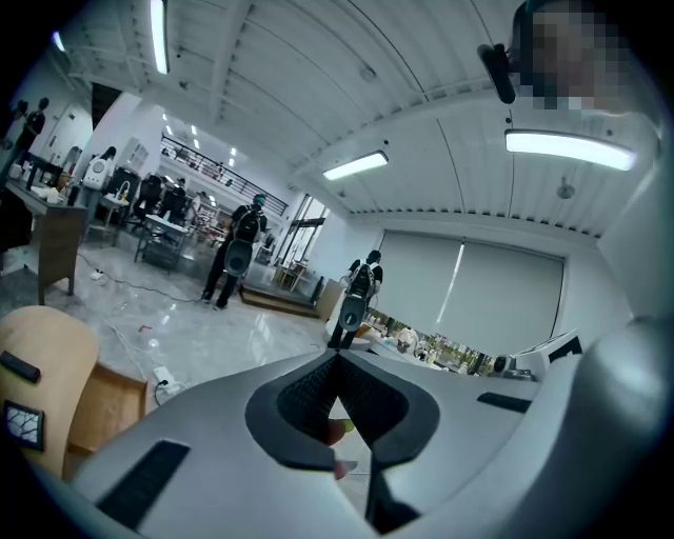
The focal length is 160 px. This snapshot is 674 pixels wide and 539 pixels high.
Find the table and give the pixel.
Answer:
(42, 346)

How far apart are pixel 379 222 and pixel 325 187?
1.469 m

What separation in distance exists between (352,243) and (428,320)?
238.2cm

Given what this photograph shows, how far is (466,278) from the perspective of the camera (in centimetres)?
222.0

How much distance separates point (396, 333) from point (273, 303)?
2401mm

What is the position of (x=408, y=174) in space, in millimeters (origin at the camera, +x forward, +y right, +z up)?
(2044, 1092, 1456)

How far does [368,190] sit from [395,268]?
65.80 inches

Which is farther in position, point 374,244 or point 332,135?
point 374,244

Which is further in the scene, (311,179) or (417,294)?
(311,179)

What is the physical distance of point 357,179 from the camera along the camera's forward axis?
2.679 meters

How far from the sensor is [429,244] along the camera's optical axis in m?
2.826

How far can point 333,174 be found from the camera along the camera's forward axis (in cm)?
225.1

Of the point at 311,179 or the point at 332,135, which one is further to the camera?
the point at 311,179

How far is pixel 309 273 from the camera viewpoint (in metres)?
4.418

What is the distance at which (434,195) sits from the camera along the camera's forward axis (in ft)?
7.217

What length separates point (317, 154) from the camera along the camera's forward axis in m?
2.365

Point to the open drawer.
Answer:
(105, 405)

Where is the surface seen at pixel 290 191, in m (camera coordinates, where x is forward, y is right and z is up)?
(4.587, -1.408, 2.524)

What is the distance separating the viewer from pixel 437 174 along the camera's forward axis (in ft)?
5.806
